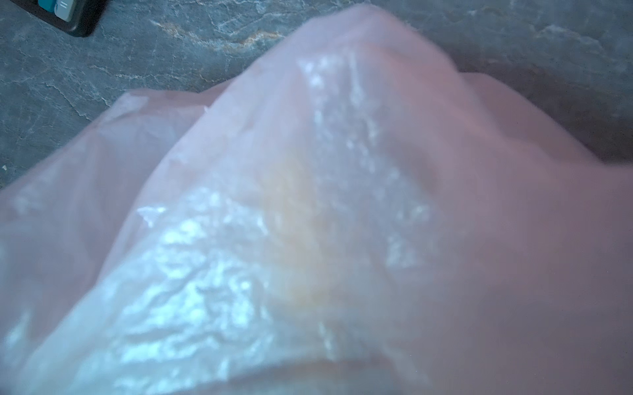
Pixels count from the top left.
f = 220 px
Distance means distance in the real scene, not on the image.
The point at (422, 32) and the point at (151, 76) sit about 9.0 inches from each other.
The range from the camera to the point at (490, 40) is 6.3 inches.
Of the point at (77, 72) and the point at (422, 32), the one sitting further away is the point at (77, 72).
